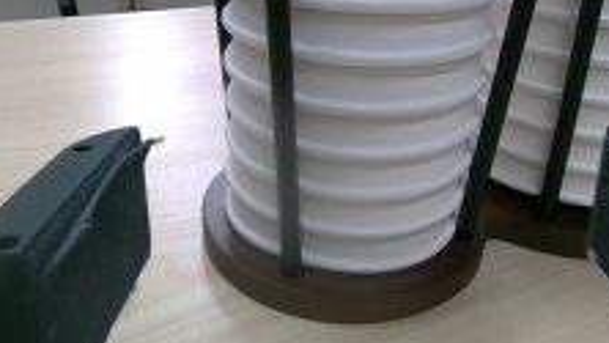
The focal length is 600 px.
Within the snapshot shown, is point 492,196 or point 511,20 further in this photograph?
point 492,196

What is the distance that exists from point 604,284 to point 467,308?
0.178 ft

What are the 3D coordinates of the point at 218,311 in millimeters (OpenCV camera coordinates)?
(-28, 45, 196)

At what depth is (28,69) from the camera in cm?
37.3

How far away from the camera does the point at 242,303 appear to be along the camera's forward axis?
19.9 cm

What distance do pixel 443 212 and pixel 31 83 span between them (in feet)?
0.878

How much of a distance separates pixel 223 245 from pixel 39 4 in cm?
143.8

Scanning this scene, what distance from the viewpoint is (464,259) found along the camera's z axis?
0.207 metres

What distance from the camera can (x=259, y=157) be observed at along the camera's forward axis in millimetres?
189

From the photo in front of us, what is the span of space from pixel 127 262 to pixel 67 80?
305mm

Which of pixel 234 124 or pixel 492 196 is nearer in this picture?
pixel 234 124

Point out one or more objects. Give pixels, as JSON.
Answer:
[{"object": "black wire holder", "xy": [275, 69]}]

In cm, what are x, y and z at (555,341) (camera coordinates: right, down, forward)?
(7.9, 5.3, 19.0)

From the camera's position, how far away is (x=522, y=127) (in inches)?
8.74

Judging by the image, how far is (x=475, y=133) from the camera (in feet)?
0.650

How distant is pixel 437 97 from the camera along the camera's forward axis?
17.0 cm

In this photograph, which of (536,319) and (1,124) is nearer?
(536,319)

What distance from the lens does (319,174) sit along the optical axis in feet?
0.588
